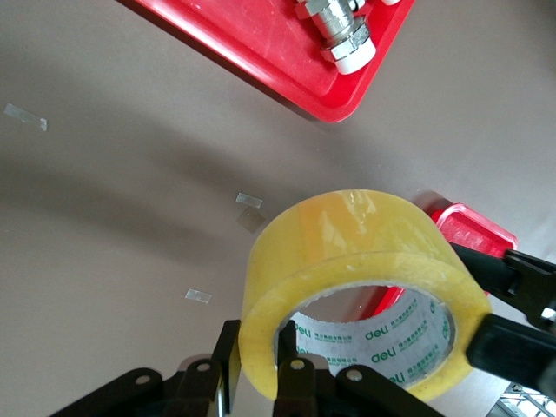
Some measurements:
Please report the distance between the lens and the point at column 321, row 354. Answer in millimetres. 191 millimetres
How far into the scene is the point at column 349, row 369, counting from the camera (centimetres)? 11.1 centimetres
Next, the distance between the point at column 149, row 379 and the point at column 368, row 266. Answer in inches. 3.3 inches
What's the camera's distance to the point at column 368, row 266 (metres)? 0.123 metres
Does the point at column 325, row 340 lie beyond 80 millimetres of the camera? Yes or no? yes
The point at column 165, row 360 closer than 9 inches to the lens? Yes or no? no
